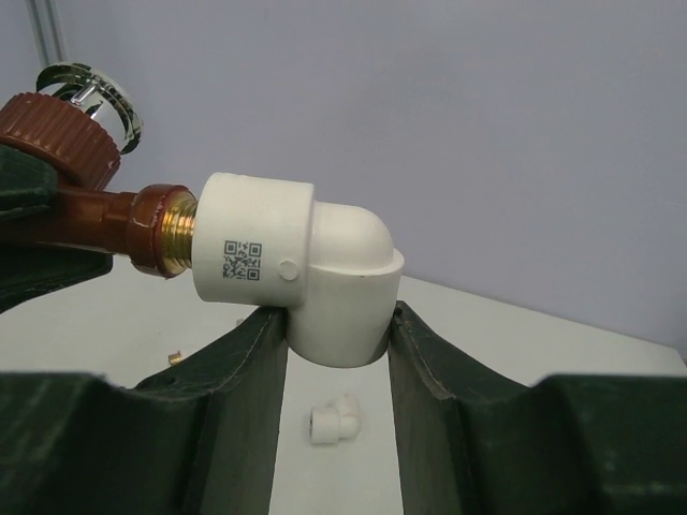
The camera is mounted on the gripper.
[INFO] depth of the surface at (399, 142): 25.2 inches
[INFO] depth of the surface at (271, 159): 28.2 inches
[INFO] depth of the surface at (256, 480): 3.6 inches
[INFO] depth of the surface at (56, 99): 5.4 inches
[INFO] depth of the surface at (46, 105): 5.2 inches
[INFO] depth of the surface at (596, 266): 25.7 inches
